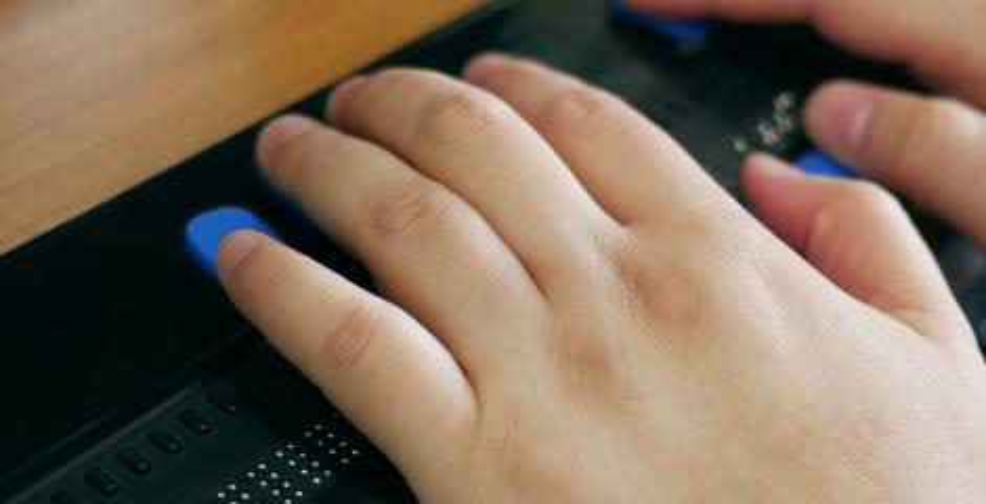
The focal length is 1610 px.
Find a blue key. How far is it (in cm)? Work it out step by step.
Pixel: (217, 232)
Endpoints: (185, 248), (254, 215)
Size in pixels = √((254 − 185)² + (248 − 215)²) = 76 px
Actual size ≈ 1.5 cm
Distance = focal length × actual size ÷ size in pixels = 1610 × 1.5 ÷ 76 = 31.8 cm
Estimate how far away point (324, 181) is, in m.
0.320
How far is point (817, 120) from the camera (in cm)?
36.7
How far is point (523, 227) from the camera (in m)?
0.313
